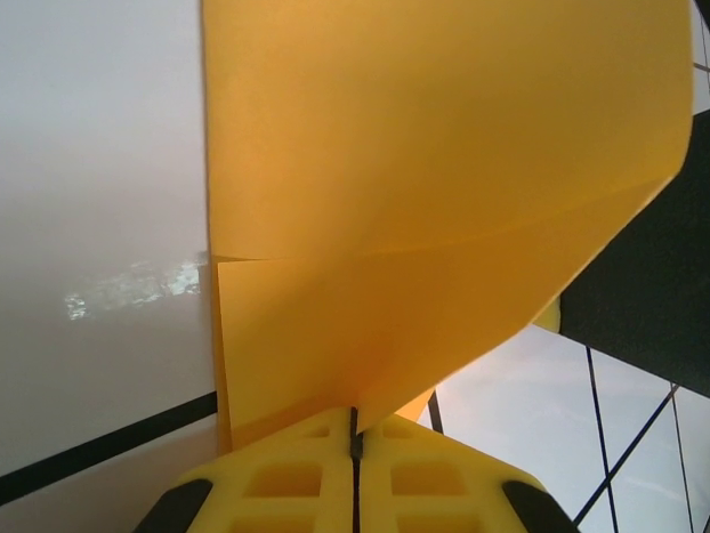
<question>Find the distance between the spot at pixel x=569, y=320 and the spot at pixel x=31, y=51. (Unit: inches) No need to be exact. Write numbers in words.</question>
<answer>Four inches</answer>
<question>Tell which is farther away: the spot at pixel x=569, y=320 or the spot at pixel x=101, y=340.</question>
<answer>The spot at pixel x=569, y=320</answer>
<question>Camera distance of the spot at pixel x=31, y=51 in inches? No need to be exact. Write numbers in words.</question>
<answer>Three inches</answer>
